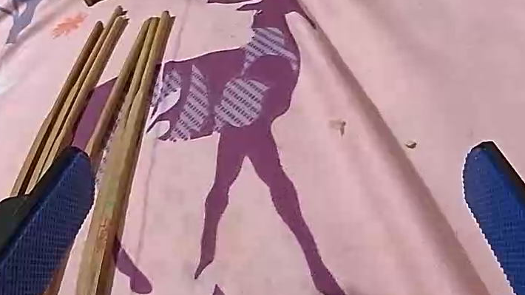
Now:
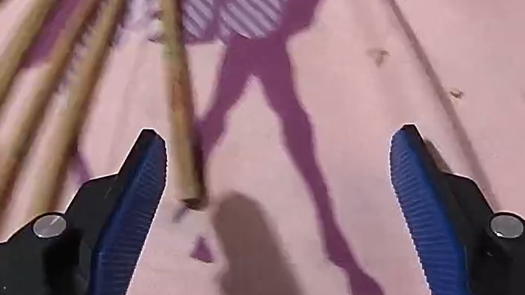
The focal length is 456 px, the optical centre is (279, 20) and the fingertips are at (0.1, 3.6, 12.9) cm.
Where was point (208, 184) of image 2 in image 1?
[219, 247]
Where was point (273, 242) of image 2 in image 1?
[273, 283]
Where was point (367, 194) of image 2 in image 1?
[345, 237]
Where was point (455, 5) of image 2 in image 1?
[410, 69]
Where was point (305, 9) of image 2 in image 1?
[282, 96]
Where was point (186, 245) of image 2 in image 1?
out of view
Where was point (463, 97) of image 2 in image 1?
[416, 147]
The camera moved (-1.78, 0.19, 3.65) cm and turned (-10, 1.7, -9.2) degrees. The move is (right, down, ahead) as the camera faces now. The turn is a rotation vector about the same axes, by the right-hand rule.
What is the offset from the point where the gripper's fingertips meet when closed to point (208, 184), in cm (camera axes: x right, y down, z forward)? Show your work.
Same point in image 1: (219, 247)
Lens distortion: too large to triangulate
Estimated depth ≈ 13.7 cm
Right of the camera ≈ -2.3 cm
Down from the camera ≈ 5.2 cm
From the fingertips = (right, down, depth) − fingertips = (-2.3, 5.2, 13.7) − (0.1, 3.6, 12.9) = (-2.4, 1.6, 0.8) cm
Would the fingertips close on that exact spot? maybe
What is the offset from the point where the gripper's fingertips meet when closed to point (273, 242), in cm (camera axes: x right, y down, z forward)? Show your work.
Same point in image 1: (273, 283)
Lens distortion: too large to triangulate
Estimated depth ≈ 12.2 cm
Right of the camera ≈ -0.2 cm
Down from the camera ≈ 6.5 cm
From the fingertips = (right, down, depth) − fingertips = (-0.2, 6.5, 12.2) − (0.1, 3.6, 12.9) = (-0.3, 2.9, -0.7) cm
Would the fingertips close on that exact spot? no
